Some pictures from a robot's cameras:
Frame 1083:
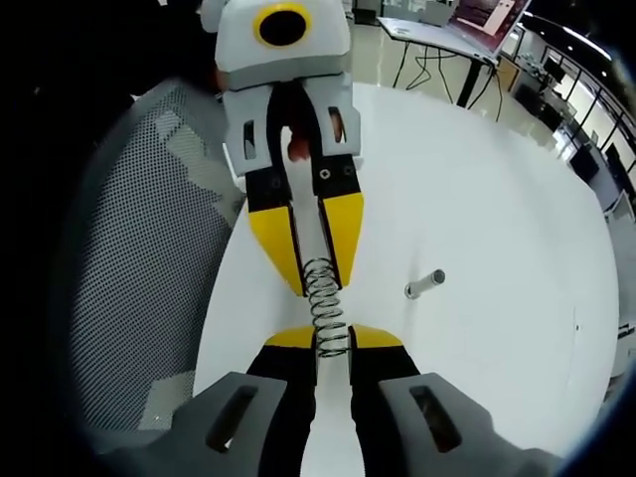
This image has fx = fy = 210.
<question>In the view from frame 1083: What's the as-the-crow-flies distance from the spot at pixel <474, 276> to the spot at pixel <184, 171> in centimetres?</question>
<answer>33.9 centimetres</answer>
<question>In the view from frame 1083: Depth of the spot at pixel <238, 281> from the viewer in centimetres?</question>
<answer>19.9 centimetres</answer>
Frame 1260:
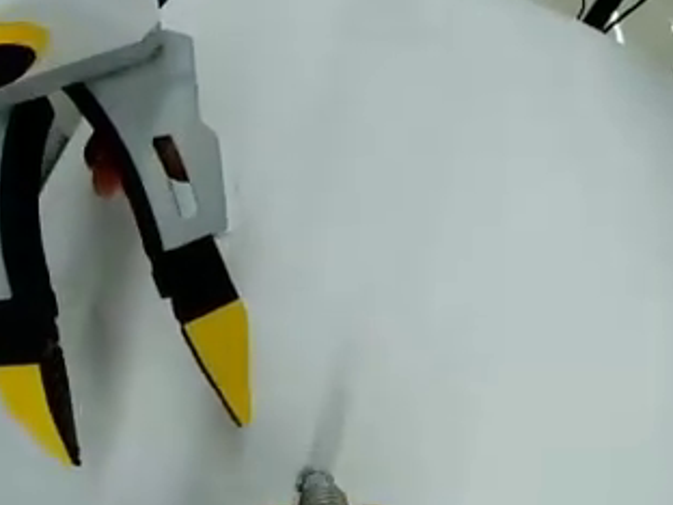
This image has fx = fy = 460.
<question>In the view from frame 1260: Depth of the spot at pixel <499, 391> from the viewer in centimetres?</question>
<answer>21.5 centimetres</answer>
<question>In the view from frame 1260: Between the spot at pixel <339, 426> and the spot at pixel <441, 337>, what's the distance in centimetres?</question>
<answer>6.7 centimetres</answer>
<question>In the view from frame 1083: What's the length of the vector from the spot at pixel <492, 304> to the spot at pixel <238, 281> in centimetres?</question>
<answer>28.3 centimetres</answer>
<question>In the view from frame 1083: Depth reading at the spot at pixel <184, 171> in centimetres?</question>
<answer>17.9 centimetres</answer>
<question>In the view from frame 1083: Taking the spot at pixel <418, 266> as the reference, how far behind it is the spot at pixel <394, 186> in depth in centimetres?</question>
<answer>4.5 centimetres</answer>
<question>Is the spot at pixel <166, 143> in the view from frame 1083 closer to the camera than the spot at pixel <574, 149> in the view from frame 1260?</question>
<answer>Yep</answer>
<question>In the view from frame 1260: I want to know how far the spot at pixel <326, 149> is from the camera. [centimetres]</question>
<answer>26.0 centimetres</answer>
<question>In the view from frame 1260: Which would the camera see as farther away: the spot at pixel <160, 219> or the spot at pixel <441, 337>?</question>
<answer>The spot at pixel <441, 337></answer>
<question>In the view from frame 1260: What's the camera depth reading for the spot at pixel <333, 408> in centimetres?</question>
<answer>20.3 centimetres</answer>
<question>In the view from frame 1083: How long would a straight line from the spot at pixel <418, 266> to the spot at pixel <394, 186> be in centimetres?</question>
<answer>10.4 centimetres</answer>
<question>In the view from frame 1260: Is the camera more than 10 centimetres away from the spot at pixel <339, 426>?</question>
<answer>Yep</answer>
